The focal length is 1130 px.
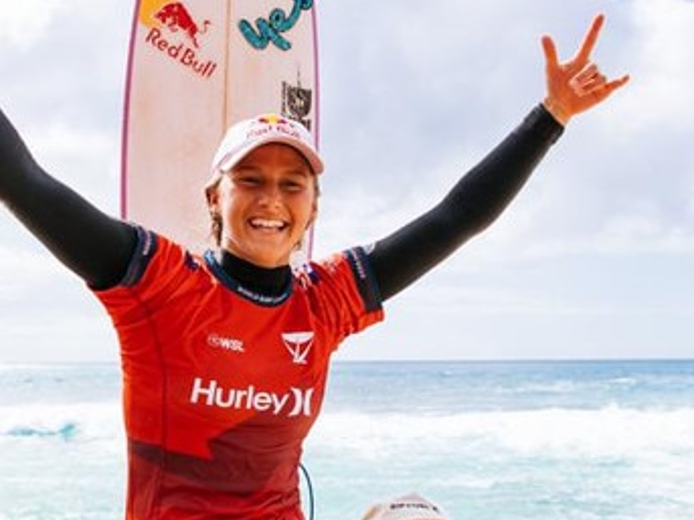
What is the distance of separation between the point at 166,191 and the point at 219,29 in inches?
28.8

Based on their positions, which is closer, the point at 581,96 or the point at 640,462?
the point at 581,96

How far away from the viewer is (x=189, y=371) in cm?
261

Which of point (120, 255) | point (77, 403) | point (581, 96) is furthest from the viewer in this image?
point (77, 403)

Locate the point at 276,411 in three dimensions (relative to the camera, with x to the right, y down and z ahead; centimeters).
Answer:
(-17, 36, 270)

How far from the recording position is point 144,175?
14.2 feet

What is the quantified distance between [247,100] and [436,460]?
1484 cm

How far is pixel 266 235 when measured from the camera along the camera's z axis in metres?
2.72

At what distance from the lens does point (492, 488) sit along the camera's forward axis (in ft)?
49.6

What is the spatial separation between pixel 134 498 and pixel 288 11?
105 inches

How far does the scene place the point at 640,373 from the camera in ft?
178

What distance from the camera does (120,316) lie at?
2.62 metres

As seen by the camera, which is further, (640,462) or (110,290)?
(640,462)

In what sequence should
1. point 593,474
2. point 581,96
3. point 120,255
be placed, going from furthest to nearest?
point 593,474
point 581,96
point 120,255

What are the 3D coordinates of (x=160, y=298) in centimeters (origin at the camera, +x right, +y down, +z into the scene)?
(-43, 9, 260)

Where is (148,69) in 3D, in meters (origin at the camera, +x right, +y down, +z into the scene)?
(-0.77, -0.74, 4.38)

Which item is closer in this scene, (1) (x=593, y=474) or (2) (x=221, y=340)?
(2) (x=221, y=340)

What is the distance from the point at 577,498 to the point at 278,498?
11.8m

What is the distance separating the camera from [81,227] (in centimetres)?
245

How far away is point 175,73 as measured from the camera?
441 cm

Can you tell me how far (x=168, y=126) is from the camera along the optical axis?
14.4 feet

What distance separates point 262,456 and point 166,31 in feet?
7.61

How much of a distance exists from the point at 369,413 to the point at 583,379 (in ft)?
67.3
